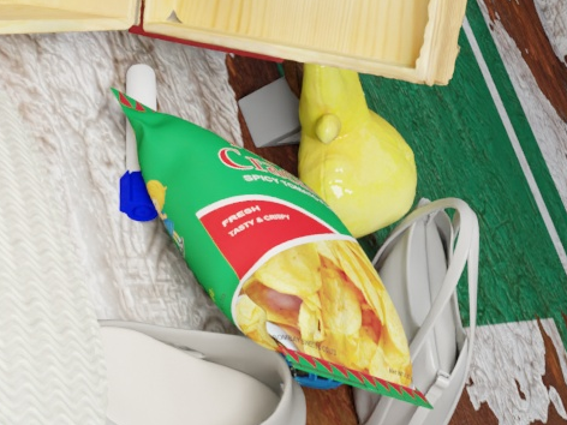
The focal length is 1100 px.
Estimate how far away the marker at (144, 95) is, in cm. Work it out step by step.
Edge pixels: (138, 63), (137, 221)
Real size across the line of sight ≈ 11.9 cm
Apparent size = √((138 - 137)² + (221 - 63)²) = 158 px
Distance = focal length · real size / apparent size = 1100 · 11.9 / 158 = 82.8 cm
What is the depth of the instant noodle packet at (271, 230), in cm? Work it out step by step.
Edge pixels: (131, 96), (399, 400)
Real size across the line of sight ≈ 28.5 cm
Apparent size = √((399 - 131)² + (400 - 96)²) = 405 px
Distance = focal length · real size / apparent size = 1100 · 28.5 / 405 = 77.4 cm
